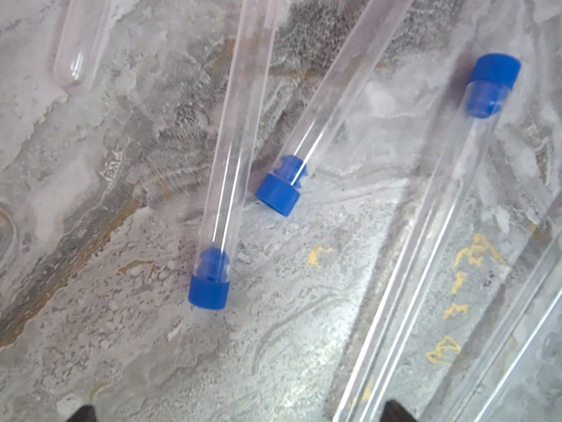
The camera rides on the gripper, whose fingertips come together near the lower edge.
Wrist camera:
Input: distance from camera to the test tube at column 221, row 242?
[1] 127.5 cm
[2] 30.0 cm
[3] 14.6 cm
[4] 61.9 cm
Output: 3
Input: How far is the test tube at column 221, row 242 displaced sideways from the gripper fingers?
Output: left by 0.8 cm
